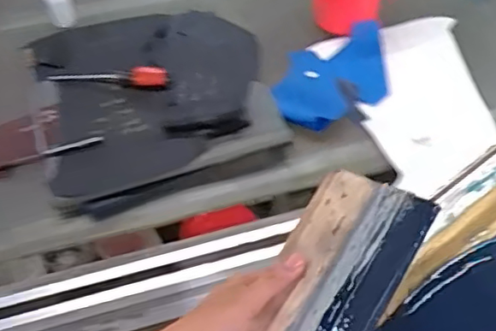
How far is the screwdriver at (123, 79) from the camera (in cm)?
111.3
